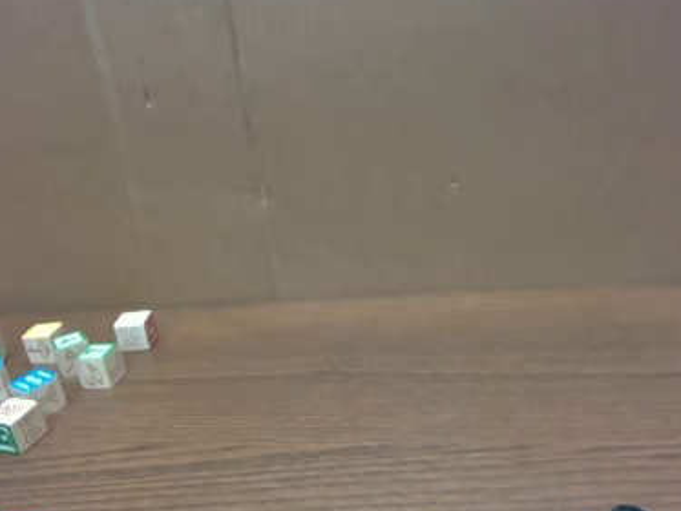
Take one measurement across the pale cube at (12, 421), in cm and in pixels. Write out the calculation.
Real span ≈ 4.2 cm
Edges: (2, 402), (26, 449)
Apparent span = √((26 − 2)² + (449 − 402)²) = 53 px
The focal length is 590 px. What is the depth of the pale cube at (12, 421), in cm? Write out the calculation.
Distance = focal length × real span / apparent span = 590 × 4.2 / 53 = 46.8 cm
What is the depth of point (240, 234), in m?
0.638
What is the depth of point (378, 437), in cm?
41.8
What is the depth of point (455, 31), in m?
0.519
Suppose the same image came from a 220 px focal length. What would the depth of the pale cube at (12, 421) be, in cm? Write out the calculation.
Distance = focal length × real span / apparent span = 220 × 4.2 / 53 = 17.4 cm
